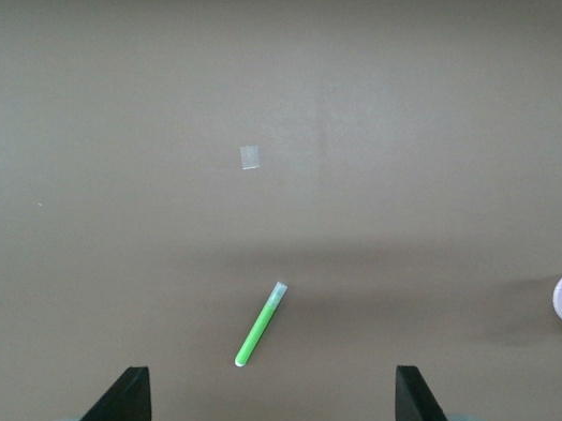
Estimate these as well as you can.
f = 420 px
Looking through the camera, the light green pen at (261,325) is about 0.575 meters away.
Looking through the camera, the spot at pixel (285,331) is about 0.580 meters away.
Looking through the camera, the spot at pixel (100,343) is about 0.607 meters away.
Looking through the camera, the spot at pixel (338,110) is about 0.546 meters away.
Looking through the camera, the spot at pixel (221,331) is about 0.589 meters away.
